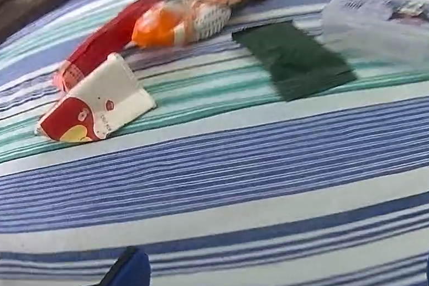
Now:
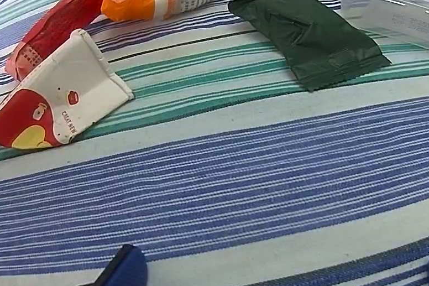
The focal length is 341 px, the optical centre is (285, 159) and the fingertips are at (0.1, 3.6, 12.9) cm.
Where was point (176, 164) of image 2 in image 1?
[184, 152]
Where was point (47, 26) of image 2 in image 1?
[88, 49]
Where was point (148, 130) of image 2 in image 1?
[166, 129]
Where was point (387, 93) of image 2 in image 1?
[351, 101]
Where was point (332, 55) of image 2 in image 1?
[308, 73]
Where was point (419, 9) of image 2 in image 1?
[382, 32]
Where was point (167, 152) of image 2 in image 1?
[178, 145]
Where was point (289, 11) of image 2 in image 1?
[276, 40]
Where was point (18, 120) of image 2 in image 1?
[66, 121]
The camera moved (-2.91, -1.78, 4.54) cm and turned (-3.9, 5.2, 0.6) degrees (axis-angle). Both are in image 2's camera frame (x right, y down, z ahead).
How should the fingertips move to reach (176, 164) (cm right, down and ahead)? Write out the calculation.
Match in image 1: (184, 152)
Lens distortion: small
With the camera's turn undone = (184, 152) rotated by (3.9, -5.2, -0.6) degrees = (149, 129)
Shift in y = 129 − 164 = -35 px
Pixels from centre = 129 − 159 = -30 px
Depth = (focal length × move down − pixels from centre × move ahead) / shift = (341 × (-1.78) − (-30) × 4.54) / (-35) = (-606.98 − (-136.2)) / (-35) = -470.78 / (-35) = 13.5 cm
Right of the camera ≈ -4.5 cm
Down from the camera ≈ 0.2 cm
From the fingertips = (right, down, depth) − fingertips = (-4.5, 0.2, 13.5) − (0.1, 3.6, 12.9) = (-4.6, -3.4, 0.6) cm
Between the fingers? no
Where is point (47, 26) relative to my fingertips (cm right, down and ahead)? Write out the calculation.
Match in image 1: (88, 49)
Lens distortion: too large to triangulate
Depth by eye ≈ 16.7 cm
Right of the camera ≈ -15.3 cm
Down from the camera ≈ -8.5 cm
From the fingertips = (right, down, depth) − fingertips = (-15.3, -8.5, 16.7) − (0.1, 3.6, 12.9) = (-15.4, -12.1, 3.8) cm
Between the fingers? no
